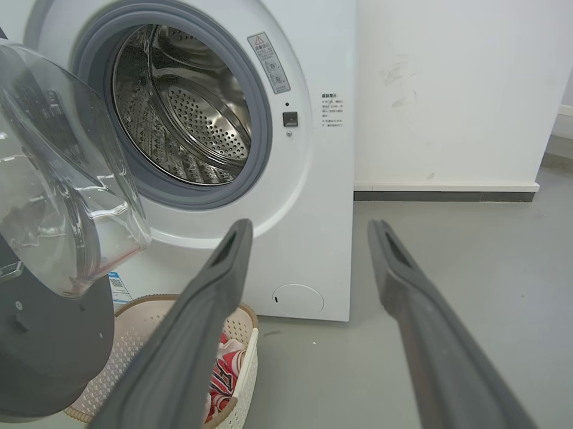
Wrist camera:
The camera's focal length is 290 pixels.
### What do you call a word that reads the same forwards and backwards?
It is called a palindrome.

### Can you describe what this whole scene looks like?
A white front-loading appliance stands with its round door swung open, showing a shiny metal drum inside. A light-coloured basket holding red and white fabric sits on the grey floor in front of it, next to a plain white wall. Two grey gripper fingers reach in from the bottom of the view.

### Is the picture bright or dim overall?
Bright and evenly lit.

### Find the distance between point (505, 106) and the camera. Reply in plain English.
Looks like 88.5 cm.

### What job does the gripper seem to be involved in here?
It seems to be doing laundry, probably moving clothes between the basket and the washer.

